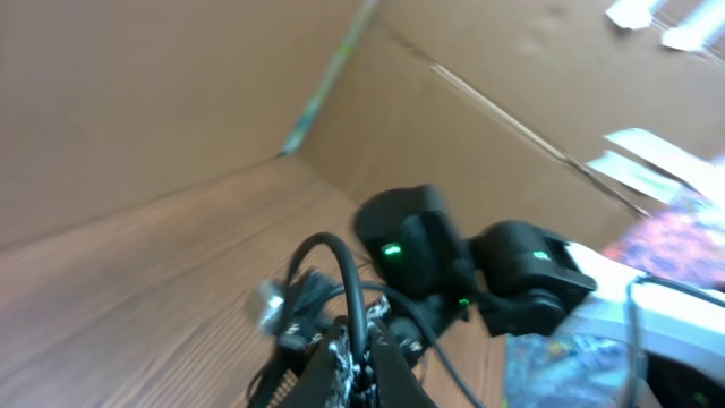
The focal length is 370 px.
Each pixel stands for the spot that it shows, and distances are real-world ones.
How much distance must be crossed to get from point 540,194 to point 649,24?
40.3 cm

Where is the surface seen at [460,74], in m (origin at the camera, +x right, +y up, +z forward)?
(0.236, 0.316, 0.893)

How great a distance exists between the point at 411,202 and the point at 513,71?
0.723m

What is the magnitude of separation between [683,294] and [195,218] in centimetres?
73.9

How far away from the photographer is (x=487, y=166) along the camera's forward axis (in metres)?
0.936

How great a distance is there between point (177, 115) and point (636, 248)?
102.8cm

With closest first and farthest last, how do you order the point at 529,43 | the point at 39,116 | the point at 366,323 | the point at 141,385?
the point at 366,323
the point at 39,116
the point at 141,385
the point at 529,43

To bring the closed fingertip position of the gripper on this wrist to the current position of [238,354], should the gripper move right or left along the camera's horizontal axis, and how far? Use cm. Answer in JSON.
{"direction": "left", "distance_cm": 19.2}

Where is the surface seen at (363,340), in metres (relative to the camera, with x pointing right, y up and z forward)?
(0.000, -0.030, 0.082)

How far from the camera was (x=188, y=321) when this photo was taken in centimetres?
56.3

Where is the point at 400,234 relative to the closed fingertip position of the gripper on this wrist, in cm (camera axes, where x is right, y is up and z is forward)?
(2.7, 1.3, 16.3)

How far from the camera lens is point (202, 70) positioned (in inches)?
23.86

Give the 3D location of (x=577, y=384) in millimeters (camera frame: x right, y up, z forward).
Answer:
(604, -510, 1030)

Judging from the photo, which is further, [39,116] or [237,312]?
[237,312]

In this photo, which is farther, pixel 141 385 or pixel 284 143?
pixel 284 143

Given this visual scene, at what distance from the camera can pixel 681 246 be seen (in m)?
0.831

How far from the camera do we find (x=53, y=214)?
53.8cm

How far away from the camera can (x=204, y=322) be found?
1.884 feet

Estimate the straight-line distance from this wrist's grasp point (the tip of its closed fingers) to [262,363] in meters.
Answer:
0.546

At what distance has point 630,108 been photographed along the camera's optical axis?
78.4 cm

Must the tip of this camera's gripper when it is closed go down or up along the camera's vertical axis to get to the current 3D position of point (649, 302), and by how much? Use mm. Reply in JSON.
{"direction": "down", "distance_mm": 45}

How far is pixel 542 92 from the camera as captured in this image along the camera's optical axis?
0.839m

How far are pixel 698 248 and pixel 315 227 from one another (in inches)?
34.59

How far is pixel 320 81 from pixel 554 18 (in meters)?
0.572

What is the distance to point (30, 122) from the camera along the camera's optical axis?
16.91 inches

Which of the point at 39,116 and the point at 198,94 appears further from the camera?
the point at 198,94

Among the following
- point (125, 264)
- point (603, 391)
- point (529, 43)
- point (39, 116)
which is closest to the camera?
point (39, 116)
